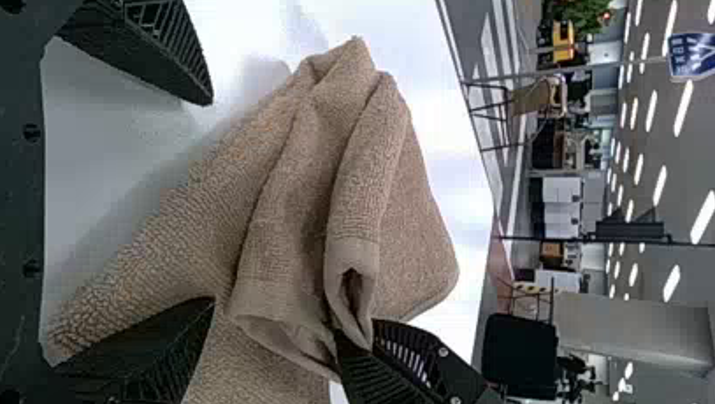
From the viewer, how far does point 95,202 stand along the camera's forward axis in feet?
0.471

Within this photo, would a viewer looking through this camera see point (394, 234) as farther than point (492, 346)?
No

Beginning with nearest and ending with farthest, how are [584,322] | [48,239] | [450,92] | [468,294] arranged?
[48,239] → [450,92] → [468,294] → [584,322]

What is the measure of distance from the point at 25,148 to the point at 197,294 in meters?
0.112

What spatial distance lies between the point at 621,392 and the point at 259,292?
9.043 meters

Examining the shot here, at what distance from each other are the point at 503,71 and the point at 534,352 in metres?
3.405

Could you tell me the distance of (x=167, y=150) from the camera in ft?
0.552

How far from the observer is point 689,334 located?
4910 millimetres

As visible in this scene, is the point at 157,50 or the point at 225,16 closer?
the point at 157,50

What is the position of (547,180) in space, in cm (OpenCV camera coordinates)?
(391.1, -45.2, 774.2)

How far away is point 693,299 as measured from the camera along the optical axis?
5.334 meters

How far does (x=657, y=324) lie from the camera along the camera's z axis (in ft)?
16.769

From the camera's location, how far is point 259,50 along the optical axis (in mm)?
214

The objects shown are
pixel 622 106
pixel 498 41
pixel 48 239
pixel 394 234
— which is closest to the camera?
pixel 48 239

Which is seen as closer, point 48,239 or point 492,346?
point 48,239

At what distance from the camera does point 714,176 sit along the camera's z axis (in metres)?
4.789

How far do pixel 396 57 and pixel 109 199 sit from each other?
293 mm

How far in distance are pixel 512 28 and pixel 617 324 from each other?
4.470 metres

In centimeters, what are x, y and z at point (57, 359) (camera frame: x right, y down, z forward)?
(-10.2, 5.4, 13.0)

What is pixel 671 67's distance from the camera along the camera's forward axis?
257.6cm

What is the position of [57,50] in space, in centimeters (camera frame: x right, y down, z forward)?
(-10.4, -5.3, 13.2)

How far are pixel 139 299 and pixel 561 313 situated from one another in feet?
21.298

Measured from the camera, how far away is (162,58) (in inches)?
5.59
